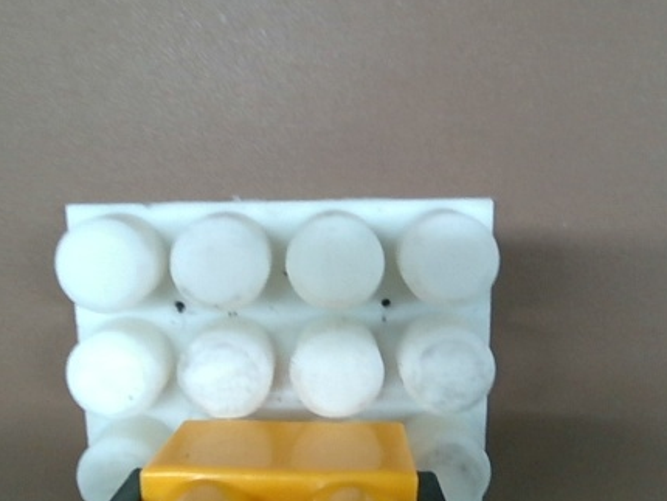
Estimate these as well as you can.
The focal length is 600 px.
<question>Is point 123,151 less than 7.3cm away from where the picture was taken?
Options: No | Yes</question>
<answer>No</answer>
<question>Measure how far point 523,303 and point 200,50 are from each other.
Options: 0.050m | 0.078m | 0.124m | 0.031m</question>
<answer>0.124m</answer>
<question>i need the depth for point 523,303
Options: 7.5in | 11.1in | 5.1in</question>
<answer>7.5in</answer>
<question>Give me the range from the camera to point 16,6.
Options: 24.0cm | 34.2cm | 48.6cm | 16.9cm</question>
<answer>16.9cm</answer>
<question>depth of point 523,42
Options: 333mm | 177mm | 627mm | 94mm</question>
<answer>177mm</answer>
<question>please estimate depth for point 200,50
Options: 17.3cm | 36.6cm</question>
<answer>17.3cm</answer>
